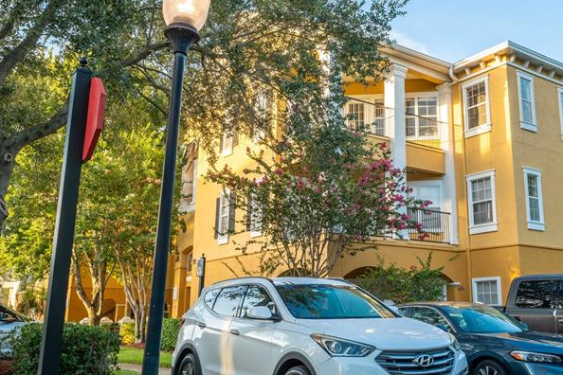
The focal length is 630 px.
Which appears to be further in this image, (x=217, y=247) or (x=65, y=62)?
(x=217, y=247)

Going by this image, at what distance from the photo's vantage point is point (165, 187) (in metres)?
6.21

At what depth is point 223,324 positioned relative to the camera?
870 centimetres

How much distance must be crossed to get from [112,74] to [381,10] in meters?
5.92

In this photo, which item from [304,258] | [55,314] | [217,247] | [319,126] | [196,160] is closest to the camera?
[55,314]

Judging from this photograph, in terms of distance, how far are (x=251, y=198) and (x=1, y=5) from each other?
693 cm

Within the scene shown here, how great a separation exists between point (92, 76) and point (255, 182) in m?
10.6

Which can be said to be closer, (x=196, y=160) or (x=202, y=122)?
(x=202, y=122)

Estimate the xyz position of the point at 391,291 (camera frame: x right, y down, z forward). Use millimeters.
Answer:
(2918, 2735, 16556)

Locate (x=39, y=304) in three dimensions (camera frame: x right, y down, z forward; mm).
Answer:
(-12400, 6014, 34890)

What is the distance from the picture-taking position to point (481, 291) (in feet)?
67.6

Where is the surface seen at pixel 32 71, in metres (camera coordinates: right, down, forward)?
(-5.60, -2.66, 15.08)

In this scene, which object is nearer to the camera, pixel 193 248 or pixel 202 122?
pixel 202 122

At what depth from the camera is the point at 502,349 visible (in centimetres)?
862

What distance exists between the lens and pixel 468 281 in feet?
68.2

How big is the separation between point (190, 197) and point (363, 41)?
16153mm

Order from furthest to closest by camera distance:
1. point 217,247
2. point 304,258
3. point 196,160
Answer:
point 196,160
point 217,247
point 304,258

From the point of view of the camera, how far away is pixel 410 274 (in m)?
17.4

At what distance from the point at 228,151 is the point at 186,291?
7.84 metres

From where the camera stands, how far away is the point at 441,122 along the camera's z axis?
2255 cm

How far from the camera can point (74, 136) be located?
5316 mm

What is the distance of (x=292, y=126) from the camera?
1306 cm

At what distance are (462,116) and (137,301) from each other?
14.7m
